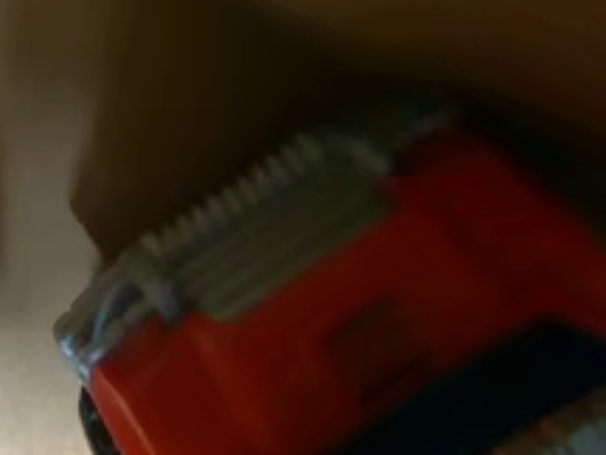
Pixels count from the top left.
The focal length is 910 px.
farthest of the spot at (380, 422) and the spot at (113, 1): The spot at (113, 1)
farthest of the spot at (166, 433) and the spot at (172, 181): The spot at (172, 181)
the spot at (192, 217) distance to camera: 114mm
